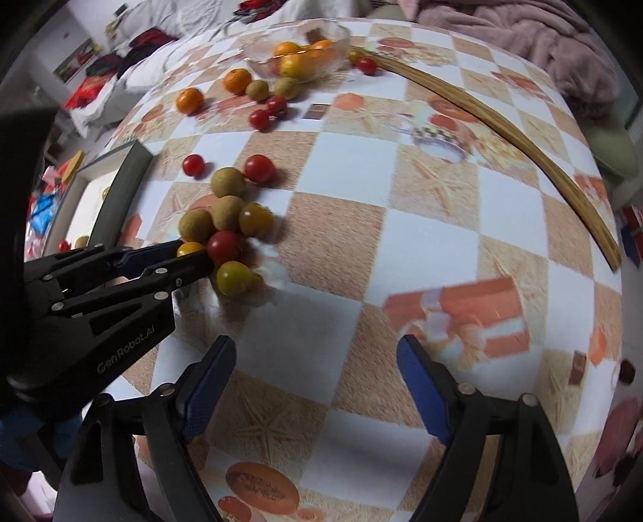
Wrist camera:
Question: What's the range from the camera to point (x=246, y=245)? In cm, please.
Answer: 16.4 cm.

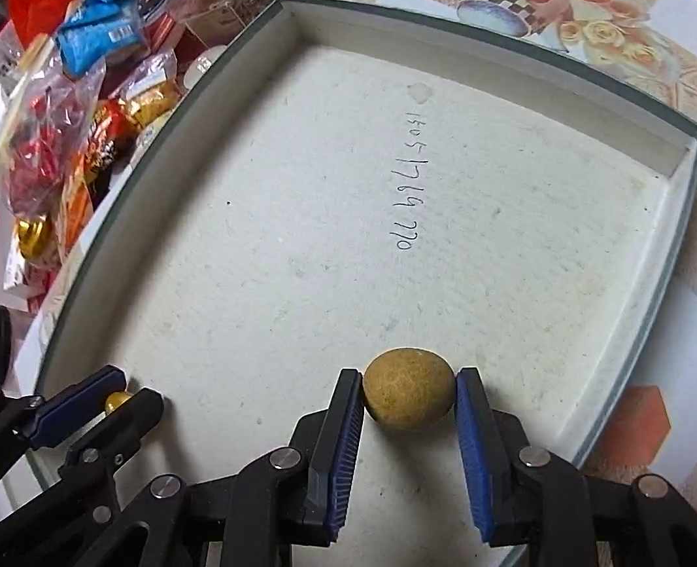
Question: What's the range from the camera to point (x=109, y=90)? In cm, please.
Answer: 46.9 cm.

